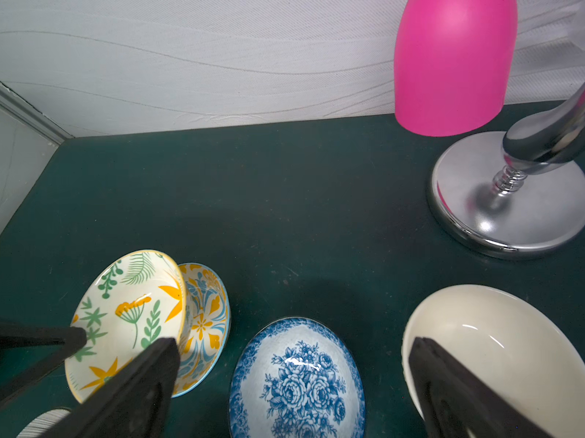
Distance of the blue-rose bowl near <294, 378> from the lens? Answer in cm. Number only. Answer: 23.4
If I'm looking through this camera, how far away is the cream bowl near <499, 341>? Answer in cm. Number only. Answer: 21.2
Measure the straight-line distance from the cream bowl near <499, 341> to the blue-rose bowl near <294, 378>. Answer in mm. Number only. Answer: 178
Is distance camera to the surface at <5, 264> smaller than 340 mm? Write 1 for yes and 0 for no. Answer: 0
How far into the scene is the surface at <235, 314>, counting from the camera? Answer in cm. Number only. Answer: 30.6
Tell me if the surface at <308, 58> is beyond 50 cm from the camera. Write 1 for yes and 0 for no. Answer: 0
